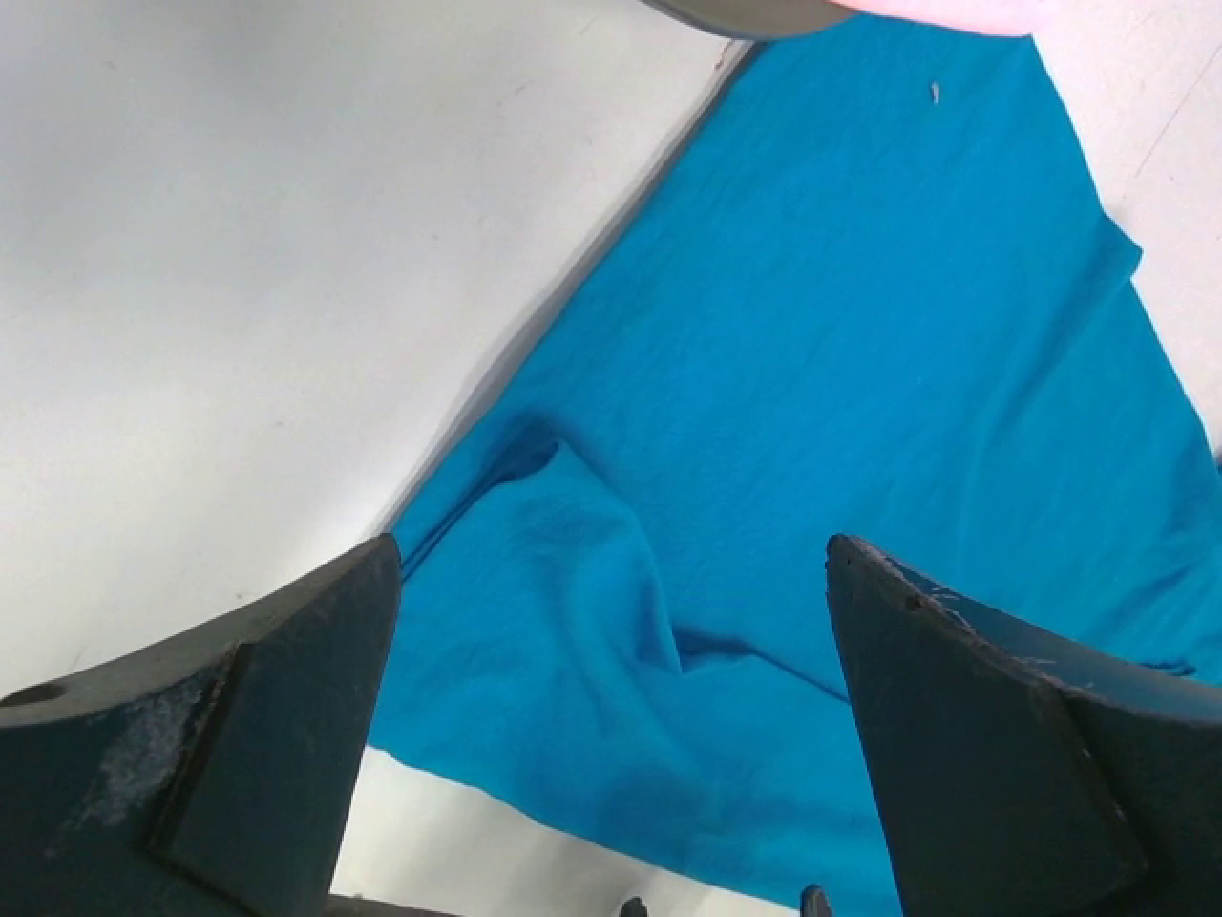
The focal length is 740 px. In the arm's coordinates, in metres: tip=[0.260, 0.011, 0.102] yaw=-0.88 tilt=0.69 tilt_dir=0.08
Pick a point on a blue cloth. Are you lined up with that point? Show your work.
Blue cloth: at (863, 323)
Going straight down, the gripper lands at: (485, 437)
Gap right in the picture ≈ 0.142 m
Gap up in the picture ≈ 0.023 m
Picture right, in the arm's axes = (cos(yaw), sin(yaw)) = (cos(-0.88), sin(-0.88)) = (0.637, -0.771)
Picture up, in the arm's axes = (-sin(yaw), cos(yaw)) = (0.771, 0.637)
Move = gap right · picture right + gap up · picture up = 0.142 · (0.637, -0.771) + 0.023 · (0.771, 0.637) = (0.108, -0.095) m
Target = tip + move = (0.260, 0.011) + (0.108, -0.095) = (0.368, -0.084) m
Distance to move = √(0.108² + (-0.095)²) = 0.144 m
Lined up (within 0.02 m)? 0.144 ≥ 0.02, so no
